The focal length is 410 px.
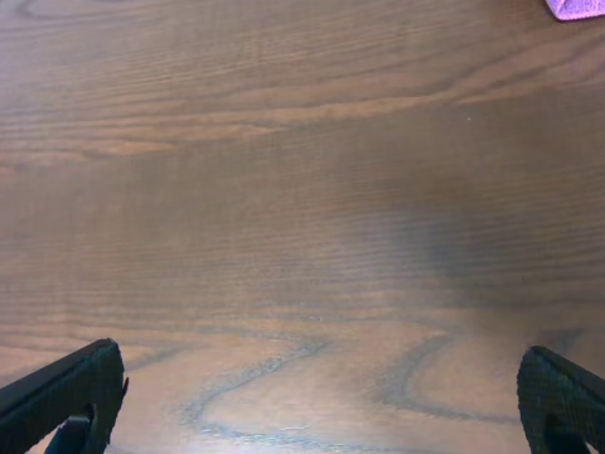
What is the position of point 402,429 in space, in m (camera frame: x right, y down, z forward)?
(0.062, 0.124, 0.248)

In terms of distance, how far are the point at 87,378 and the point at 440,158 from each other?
28.2 centimetres

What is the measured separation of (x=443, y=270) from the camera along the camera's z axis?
277mm

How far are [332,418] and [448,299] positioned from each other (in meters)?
0.11

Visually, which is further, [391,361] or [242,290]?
[242,290]

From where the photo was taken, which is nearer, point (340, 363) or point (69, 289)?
point (340, 363)

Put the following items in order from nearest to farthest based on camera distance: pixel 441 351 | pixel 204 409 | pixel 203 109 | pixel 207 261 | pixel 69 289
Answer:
pixel 441 351
pixel 204 409
pixel 207 261
pixel 69 289
pixel 203 109

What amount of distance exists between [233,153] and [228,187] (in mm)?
33

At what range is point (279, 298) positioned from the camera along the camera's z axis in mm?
299

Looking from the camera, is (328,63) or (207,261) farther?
(328,63)

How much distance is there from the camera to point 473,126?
1.020 ft

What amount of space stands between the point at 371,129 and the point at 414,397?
203mm

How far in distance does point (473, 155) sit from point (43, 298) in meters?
0.37

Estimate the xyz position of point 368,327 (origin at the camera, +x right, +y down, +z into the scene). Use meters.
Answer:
(0.045, 0.068, 0.276)

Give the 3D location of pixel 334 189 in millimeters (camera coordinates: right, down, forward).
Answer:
(26, -29, 320)

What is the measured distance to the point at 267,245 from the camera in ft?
1.04

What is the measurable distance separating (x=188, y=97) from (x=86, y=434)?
35.8 cm

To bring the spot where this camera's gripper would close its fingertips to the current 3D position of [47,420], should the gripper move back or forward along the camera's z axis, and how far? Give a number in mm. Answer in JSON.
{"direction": "back", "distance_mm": 22}

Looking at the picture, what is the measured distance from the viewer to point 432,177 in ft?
1.00

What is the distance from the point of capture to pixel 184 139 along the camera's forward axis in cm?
37.7

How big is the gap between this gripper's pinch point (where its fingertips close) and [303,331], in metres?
0.20

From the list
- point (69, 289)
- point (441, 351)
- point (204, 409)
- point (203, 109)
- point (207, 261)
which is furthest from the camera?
point (203, 109)

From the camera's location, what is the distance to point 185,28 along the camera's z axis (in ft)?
1.43

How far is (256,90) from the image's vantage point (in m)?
0.38

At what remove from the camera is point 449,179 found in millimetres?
300

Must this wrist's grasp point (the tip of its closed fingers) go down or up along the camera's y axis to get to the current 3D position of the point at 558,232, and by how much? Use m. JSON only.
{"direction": "up", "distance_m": 0.031}

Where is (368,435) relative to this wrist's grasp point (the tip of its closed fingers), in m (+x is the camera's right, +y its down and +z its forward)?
(0.038, 0.095, 0.157)
